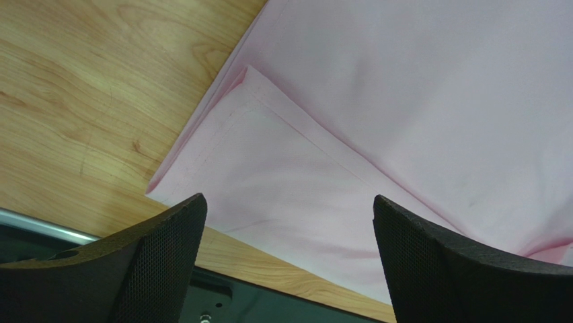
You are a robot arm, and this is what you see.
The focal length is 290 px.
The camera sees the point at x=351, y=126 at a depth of 0.22 m.
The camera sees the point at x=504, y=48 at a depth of 0.21 m.
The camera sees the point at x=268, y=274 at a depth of 0.28 m.
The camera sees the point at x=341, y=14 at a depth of 0.18 m.
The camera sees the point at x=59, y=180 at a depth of 0.20 m.
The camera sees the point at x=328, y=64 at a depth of 0.20 m.
